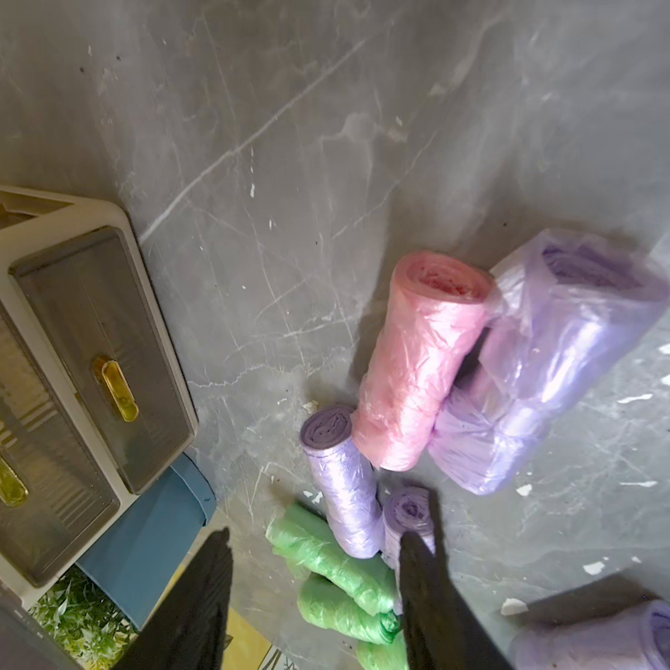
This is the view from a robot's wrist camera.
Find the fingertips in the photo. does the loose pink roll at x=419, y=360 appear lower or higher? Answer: higher
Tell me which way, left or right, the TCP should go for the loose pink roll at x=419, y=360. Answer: right
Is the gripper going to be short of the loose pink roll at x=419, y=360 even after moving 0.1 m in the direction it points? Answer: no
